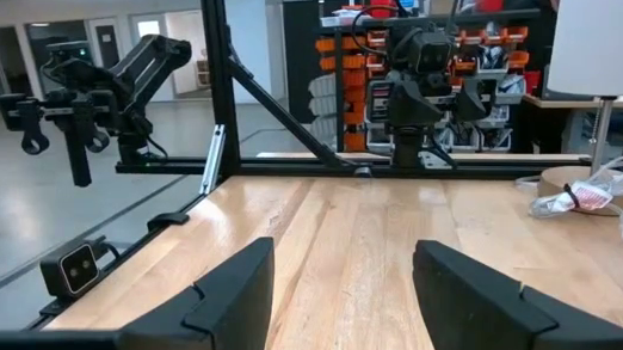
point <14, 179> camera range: 3710 mm
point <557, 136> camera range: 2222 mm
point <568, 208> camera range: 542 mm
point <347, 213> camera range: 613 mm
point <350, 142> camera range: 2842 mm
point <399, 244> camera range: 508 mm
